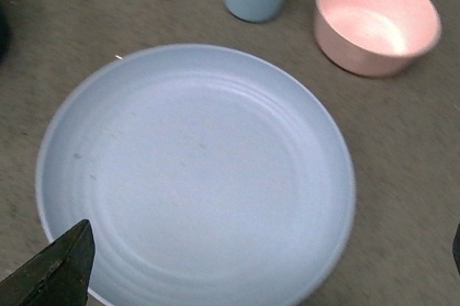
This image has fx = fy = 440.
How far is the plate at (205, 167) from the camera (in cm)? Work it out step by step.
True size ≈ 21.5 cm
Edge pixels: (36, 189), (355, 189)
Apparent size = 355 − 36 = 319 px
Distance = focal length × true size / apparent size = 440 × 21.5 / 319 = 29.7 cm
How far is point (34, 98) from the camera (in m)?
0.353
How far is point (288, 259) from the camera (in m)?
0.292
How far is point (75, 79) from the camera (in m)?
0.368
